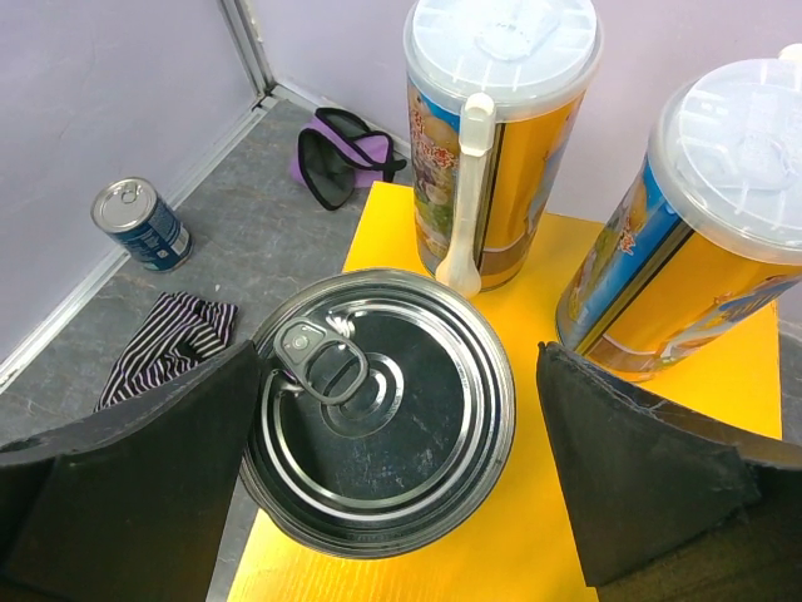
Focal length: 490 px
Could you tell me how far apart the pale-lidded tub located at 699,245 and the pale lid located at 521,53 really are?

7.9 cm

To pick up the blue-labelled tin, how wide is it across?

7.7 cm

Which is closer: the blue-labelled tin, the pale-lidded tub located at 699,245?

the pale-lidded tub

